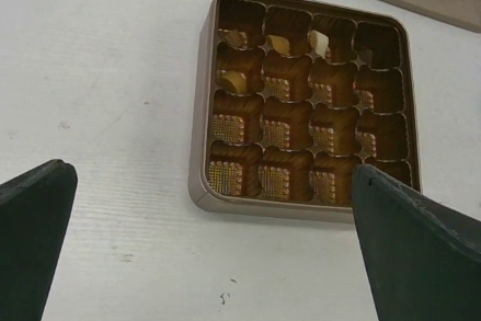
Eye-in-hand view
**Question:** Which way to the square brown gridded tin at column 305, row 111 from the tool tip, left or right?
**Answer:** right

**Question:** depth of the square brown gridded tin at column 305, row 111
In mm, please. Just the number.
**Answer:** 418

